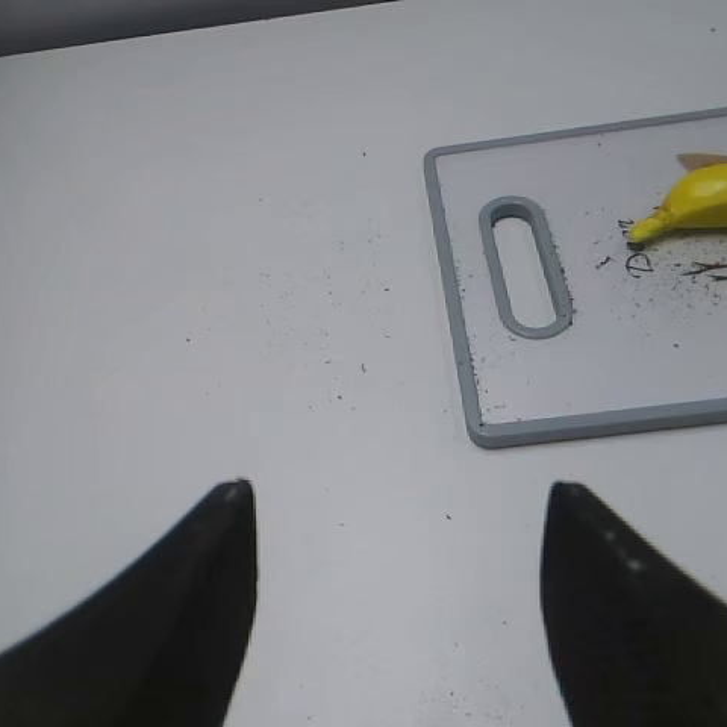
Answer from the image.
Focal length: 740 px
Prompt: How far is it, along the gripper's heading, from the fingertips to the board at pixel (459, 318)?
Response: The board at pixel (459, 318) is 12 inches ahead.

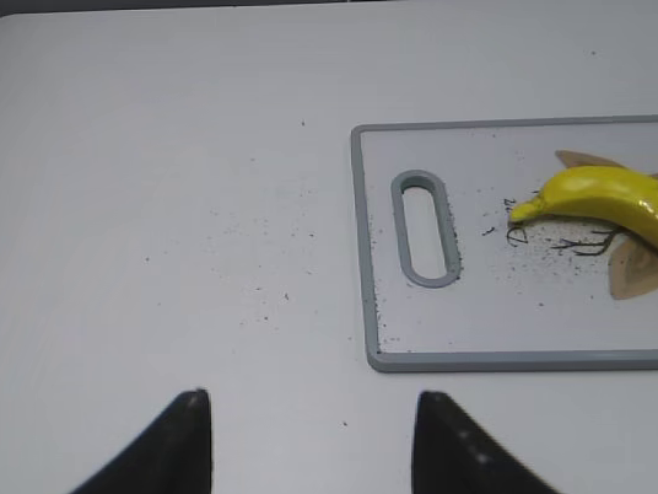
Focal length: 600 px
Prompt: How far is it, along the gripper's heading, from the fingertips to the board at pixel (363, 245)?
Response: The board at pixel (363, 245) is 12 inches ahead.

